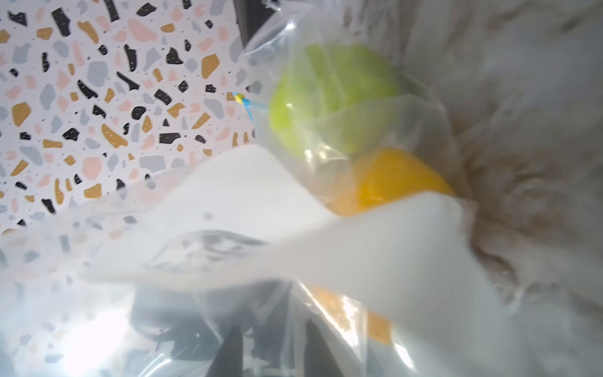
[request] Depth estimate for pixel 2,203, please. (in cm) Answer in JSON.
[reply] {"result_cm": 61.8}
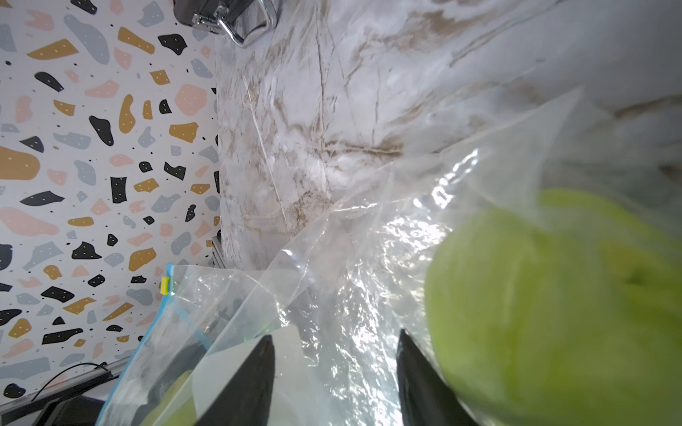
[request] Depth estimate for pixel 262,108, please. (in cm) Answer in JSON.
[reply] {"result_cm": 29.1}
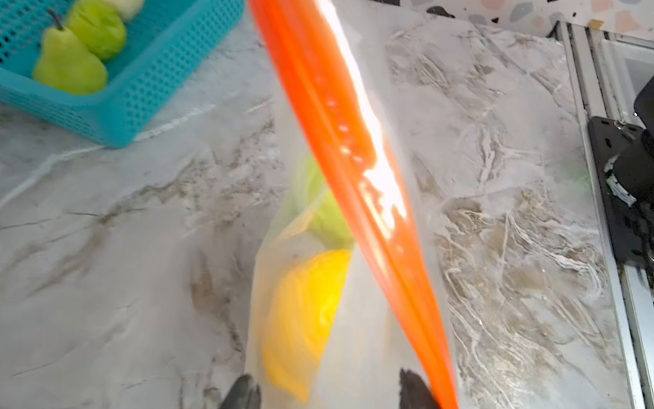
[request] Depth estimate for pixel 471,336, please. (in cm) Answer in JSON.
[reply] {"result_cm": 38.7}
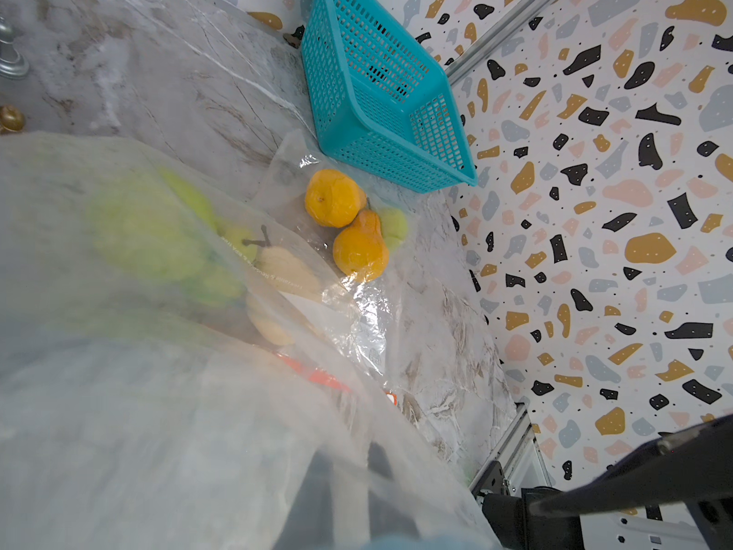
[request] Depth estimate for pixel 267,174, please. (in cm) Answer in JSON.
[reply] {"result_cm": 38.0}
